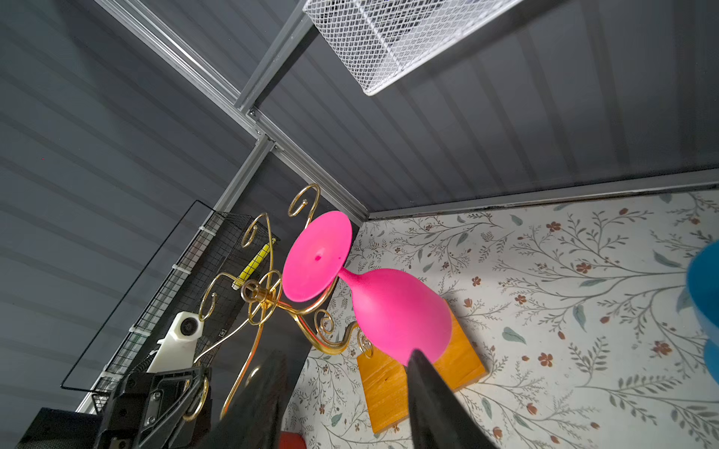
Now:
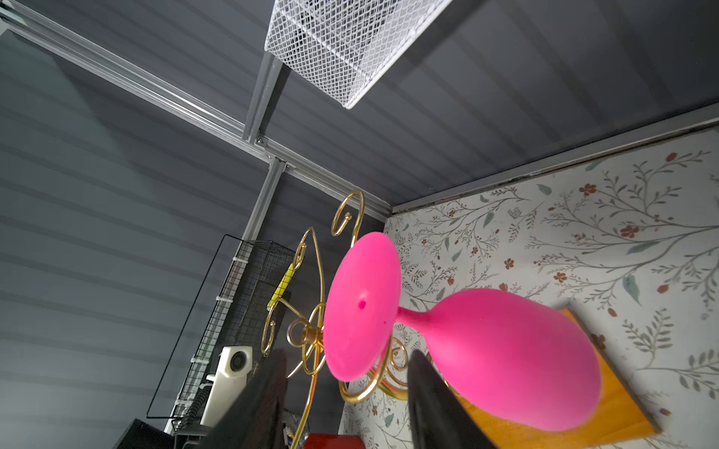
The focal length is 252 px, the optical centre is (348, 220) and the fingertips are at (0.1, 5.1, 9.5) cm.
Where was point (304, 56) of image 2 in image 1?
[340, 22]
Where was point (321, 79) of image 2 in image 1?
[350, 52]
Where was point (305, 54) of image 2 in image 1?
[342, 20]
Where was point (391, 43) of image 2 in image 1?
[433, 38]
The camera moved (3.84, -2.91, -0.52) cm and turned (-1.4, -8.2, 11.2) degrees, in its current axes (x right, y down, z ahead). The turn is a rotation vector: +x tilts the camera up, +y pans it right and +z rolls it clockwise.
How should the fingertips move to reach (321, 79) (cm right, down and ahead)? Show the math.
Same point in image 1: (350, 52)
Lens distortion: small, but non-square pixels can throw off triangulation
Depth ≈ 26.8 cm
Right of the camera ≈ -2.9 cm
Down from the camera ≈ -14.0 cm
Offset = (right, down, depth) - fingertips = (-2.9, -14.0, 26.8) - (0.1, 5.1, 9.5) = (-3.0, -19.1, 17.3) cm
Between the fingers? no
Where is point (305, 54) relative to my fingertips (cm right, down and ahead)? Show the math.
Same point in image 1: (342, 20)
Lens distortion: small, but non-square pixels can throw off triangulation
Depth ≈ 24.5 cm
Right of the camera ≈ -4.2 cm
Down from the camera ≈ -15.1 cm
Offset = (right, down, depth) - fingertips = (-4.2, -15.1, 24.5) - (0.1, 5.1, 9.5) = (-4.3, -20.2, 15.0) cm
Between the fingers? no
